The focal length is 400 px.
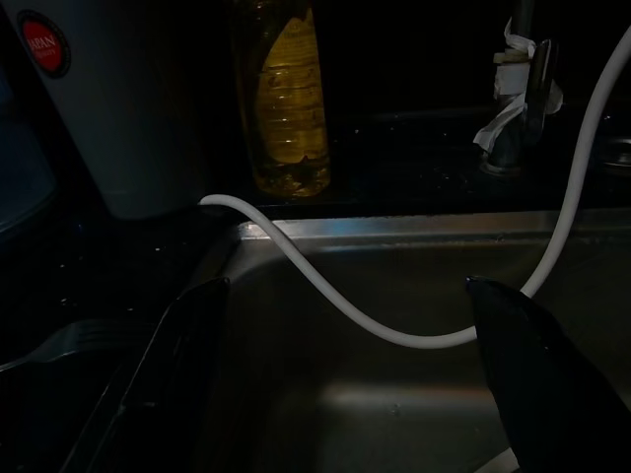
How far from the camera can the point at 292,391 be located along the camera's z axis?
0.429 m

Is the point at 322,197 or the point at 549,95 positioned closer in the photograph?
the point at 549,95

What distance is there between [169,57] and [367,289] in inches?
10.98

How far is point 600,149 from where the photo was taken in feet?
1.219

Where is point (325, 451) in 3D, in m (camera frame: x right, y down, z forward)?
(0.014, 0.227, 0.407)

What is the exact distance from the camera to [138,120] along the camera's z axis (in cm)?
35.5

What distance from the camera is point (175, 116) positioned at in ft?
1.230

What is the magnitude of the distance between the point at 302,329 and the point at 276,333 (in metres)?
0.027

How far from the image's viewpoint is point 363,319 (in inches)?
14.28

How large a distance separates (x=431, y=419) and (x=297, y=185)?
11.21 inches

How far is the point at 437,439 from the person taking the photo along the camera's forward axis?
408mm

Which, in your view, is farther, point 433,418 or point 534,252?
point 433,418

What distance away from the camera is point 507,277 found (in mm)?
366

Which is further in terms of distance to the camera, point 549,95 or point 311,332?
point 311,332

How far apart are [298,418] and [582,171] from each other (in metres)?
0.353

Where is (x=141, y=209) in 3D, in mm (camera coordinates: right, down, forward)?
(-167, -19, 392)

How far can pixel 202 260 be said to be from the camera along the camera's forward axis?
0.350m

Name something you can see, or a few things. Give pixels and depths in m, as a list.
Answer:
- yellow bottle [287, 98]: 0.382 m
- white hose [392, 336]: 0.362 m
